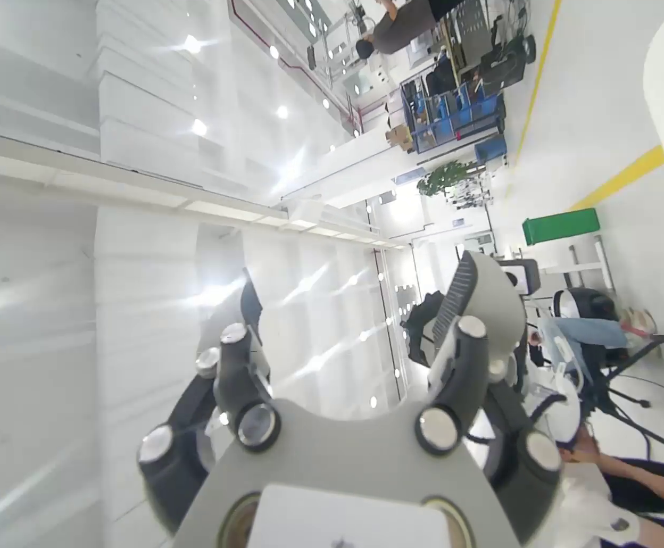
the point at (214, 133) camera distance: 4.38 m
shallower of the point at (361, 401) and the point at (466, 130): the point at (466, 130)
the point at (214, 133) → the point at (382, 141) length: 3.33 m
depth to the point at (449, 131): 4.14 m
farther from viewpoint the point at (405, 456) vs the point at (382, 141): the point at (382, 141)
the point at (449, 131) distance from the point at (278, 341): 5.26 m
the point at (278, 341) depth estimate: 4.96 m
